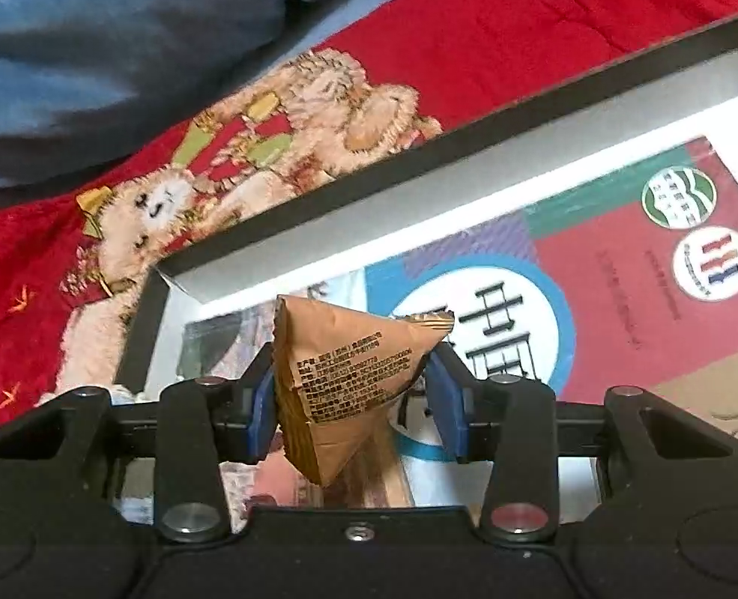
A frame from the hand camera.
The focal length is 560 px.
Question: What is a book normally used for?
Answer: A book is normally used for reading and learning.

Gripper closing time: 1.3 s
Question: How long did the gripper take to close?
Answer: The gripper took 1.3 s to close.

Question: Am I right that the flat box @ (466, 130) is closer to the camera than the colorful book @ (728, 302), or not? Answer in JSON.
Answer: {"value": false}

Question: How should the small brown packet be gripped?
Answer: Gently, without crushing it.

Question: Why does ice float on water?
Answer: Ice floats because it is less dense than liquid water.

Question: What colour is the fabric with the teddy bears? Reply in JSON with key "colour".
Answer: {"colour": "red"}

